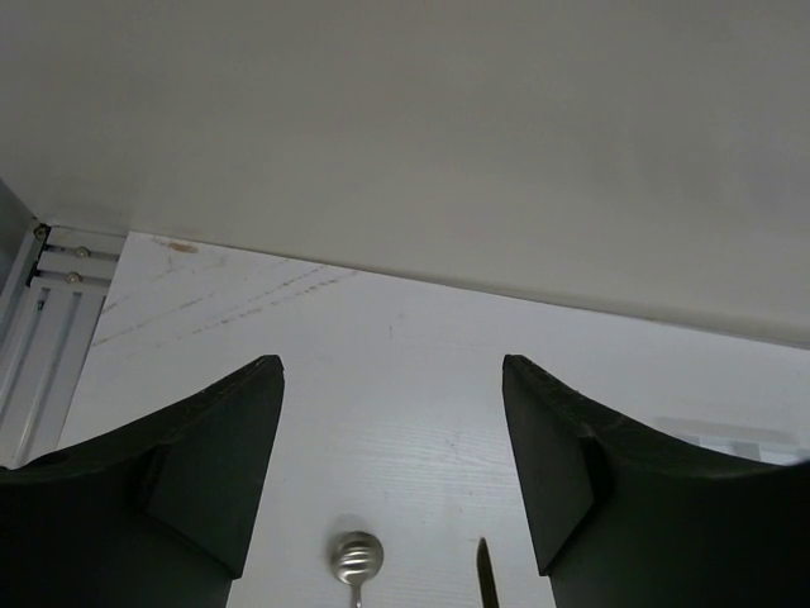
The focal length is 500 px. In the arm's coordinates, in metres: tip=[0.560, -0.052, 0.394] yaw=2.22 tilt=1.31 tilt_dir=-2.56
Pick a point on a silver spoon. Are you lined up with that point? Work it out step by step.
Silver spoon: pixel (356, 560)
Spot straight below the gripper: (312, 477)
Offset right in the image ≈ 0.042 m
Offset up in the image ≈ -0.072 m
Image right, in the arm's axes = (cos(yaw), sin(yaw)) = (cos(2.22), sin(2.22)) = (-0.605, 0.797)
Image up, in the arm's axes = (-sin(yaw), cos(yaw)) = (-0.797, -0.605)
Move = offset right * image right + offset up * image up = 0.042 * (-0.605, 0.797) + (-0.072) * (-0.797, -0.605) = (0.032, 0.077) m
Target = tip + move = (0.560, -0.052) + (0.032, 0.077) = (0.592, 0.025) m
Length of the move = sqrt(0.032^2 + 0.077^2) = 0.083 m
Lined up (within 0.02 m)? 0.083 >= 0.02, so no
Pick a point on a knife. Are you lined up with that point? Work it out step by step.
Knife: pixel (482, 560)
Spot straight below the gripper: (312, 477)
Offset right in the image ≈ 0.171 m
Offset up in the image ≈ -0.076 m
Image right, in the arm's axes = (cos(yaw), sin(yaw)) = (cos(2.22), sin(2.22)) = (-0.605, 0.797)
Image up, in the arm's axes = (-sin(yaw), cos(yaw)) = (-0.797, -0.605)
Move = offset right * image right + offset up * image up = 0.171 * (-0.605, 0.797) + (-0.076) * (-0.797, -0.605) = (-0.043, 0.182) m
Target = tip + move = (0.560, -0.052) + (-0.043, 0.182) = (0.517, 0.130) m
Length of the move = sqrt((-0.043)^2 + 0.182^2) = 0.187 m
Lined up (within 0.02 m)? 0.187 >= 0.02, so no
